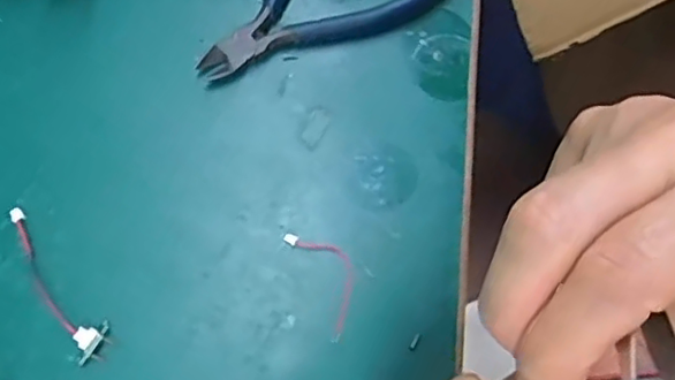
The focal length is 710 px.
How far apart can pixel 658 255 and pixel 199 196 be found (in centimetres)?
17.0

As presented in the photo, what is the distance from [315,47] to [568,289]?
0.537ft

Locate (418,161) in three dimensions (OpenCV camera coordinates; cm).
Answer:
(3.2, -1.1, 28.4)

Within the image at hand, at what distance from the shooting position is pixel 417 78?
29.5cm

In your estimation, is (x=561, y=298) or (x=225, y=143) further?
(x=225, y=143)

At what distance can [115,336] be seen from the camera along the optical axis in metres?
0.258

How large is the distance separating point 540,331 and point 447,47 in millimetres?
157

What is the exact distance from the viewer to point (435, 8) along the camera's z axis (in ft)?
0.986

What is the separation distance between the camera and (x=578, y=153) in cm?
21.5

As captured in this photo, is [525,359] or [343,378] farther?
[343,378]

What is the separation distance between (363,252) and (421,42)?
0.094 meters

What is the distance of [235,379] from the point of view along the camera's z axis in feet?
0.846

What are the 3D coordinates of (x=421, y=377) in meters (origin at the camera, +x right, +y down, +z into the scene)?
(0.030, 0.068, 0.259)

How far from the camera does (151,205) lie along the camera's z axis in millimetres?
271

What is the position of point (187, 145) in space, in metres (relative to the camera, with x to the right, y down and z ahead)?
(-0.059, -0.017, 0.278)

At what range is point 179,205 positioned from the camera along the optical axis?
0.893ft

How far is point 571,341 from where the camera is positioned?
0.548 ft

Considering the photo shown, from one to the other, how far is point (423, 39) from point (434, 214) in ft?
0.248

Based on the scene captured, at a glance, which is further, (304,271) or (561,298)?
(304,271)

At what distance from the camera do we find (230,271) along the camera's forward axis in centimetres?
26.8

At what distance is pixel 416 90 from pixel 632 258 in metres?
0.148
